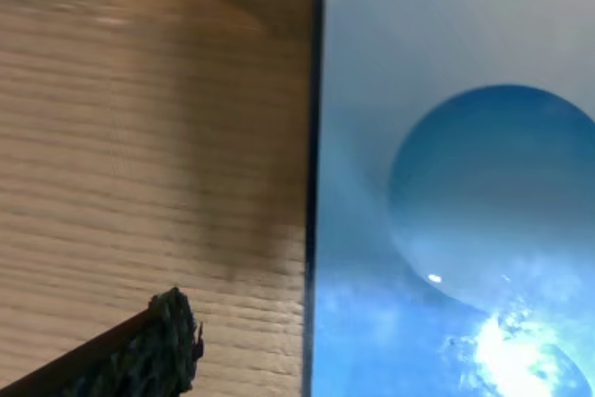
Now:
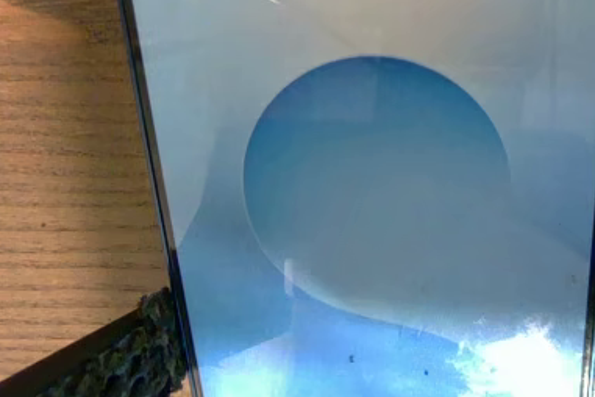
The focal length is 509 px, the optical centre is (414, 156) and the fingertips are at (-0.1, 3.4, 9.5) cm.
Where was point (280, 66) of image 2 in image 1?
[443, 82]
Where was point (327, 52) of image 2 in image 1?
[487, 77]
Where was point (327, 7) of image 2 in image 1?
[495, 40]
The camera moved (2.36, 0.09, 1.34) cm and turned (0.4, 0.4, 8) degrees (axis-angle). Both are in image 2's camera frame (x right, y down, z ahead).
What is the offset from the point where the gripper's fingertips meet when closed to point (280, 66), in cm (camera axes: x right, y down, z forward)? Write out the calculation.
In image 1: (443, 82)
Lens distortion: small
Corrected for the turn = (443, 82) rotated by (-0.4, -0.4, -8) degrees = (429, 83)
Parallax in x = 429 - 280 = 149 px
Pixels from centre = 429 - 414 = 15 px
Depth = (focal length * move right - pixels from centre * move ahead) / parallax = (509 * 2.36 - 15 * 1.34) / 149 = (1201.24 - 20.1) / 149 = 1181.14 / 149 = 7.9 cm
Right of the camera = (x - centre x) * depth / focal length = (280 - 414) * 7.9 / 509 = -2.1 cm
Down from the camera = (y - centre y) * depth / focal length = (66 - 156) * 7.9 / 509 = -1.4 cm
Offset = (right, down, depth) - fingertips = (-2.1, -1.4, 7.9) - (-0.1, 3.4, 9.5) = (-2.0, -4.8, -1.6) cm
Would the fingertips close on that exact spot? no
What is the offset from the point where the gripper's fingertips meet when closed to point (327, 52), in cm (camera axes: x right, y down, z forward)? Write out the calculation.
In image 1: (487, 77)
Lens distortion: small
Corrected for the turn = (487, 77) rotated by (-0.4, -0.4, -8) degrees = (472, 72)
Parallax in x = 472 - 327 = 145 px
Pixels from centre = 472 - 414 = 58 px
Depth = (focal length * move right - pixels from centre * move ahead) / parallax = (509 * 2.36 - 58 * 1.34) / 145 = (1201.24 - 77.72) / 145 = 1123.52 / 145 = 7.7 cm
Right of the camera = (x - centre x) * depth / focal length = (327 - 414) * 7.7 / 509 = -1.3 cm
Down from the camera = (y - centre y) * depth / focal length = (52 - 156) * 7.7 / 509 = -1.6 cm
Offset = (right, down, depth) - fingertips = (-1.3, -1.6, 7.7) - (-0.1, 3.4, 9.5) = (-1.2, -5.0, -1.8) cm
Would the fingertips close on that exact spot? no
